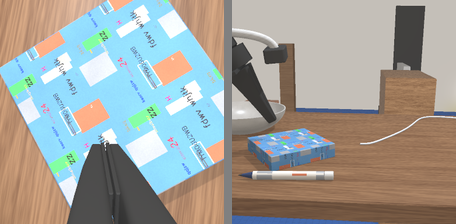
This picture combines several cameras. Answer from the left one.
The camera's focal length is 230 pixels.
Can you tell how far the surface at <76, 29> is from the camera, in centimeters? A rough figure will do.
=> I'd say 15 cm.
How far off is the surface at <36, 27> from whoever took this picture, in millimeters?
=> It's roughly 175 mm from the lens.
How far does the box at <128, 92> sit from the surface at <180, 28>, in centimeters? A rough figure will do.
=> Somewhere around 5 cm.
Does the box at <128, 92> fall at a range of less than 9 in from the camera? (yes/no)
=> Yes
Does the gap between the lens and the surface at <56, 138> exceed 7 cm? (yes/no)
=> Yes
